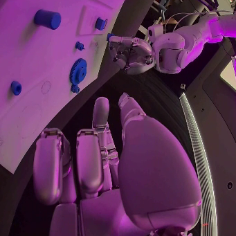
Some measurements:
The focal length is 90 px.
greater camera distance (the point at [51, 115], the point at [97, 83])	point at [97, 83]
the gear at [79, 69] vs the point at [208, 105] closest	gear at [79, 69]
the point at [194, 97] depth from viewpoint (centimeters)	187.2
